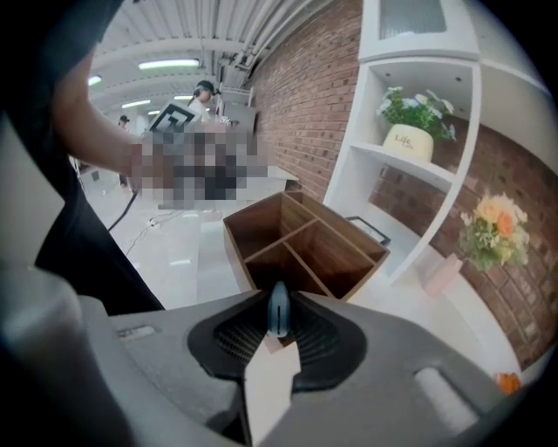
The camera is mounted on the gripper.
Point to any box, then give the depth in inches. x=304, y=244, 7.4 inches
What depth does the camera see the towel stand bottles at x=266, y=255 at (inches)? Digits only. not in this picture
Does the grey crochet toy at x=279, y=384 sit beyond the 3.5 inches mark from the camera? grey crochet toy not found
